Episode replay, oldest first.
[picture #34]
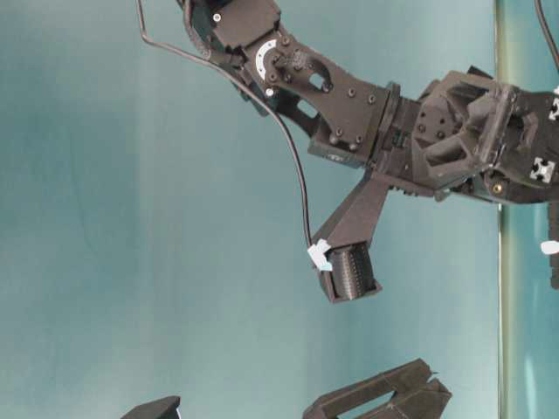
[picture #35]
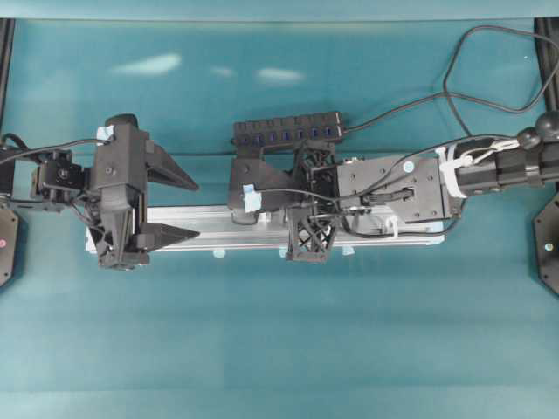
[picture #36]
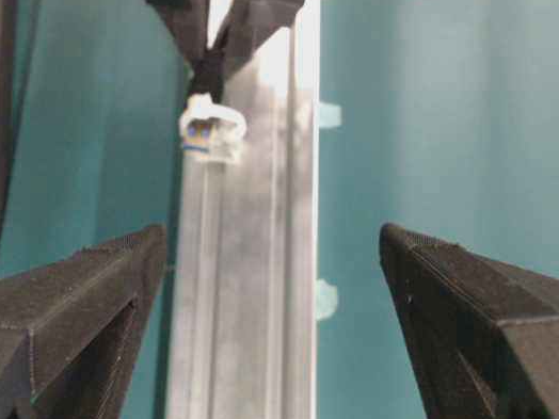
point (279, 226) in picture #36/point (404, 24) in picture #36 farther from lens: Point (404, 24) in picture #36
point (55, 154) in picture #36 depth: 334 millimetres
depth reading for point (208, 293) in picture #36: 294 millimetres
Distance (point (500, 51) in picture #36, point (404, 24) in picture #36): 52 millimetres
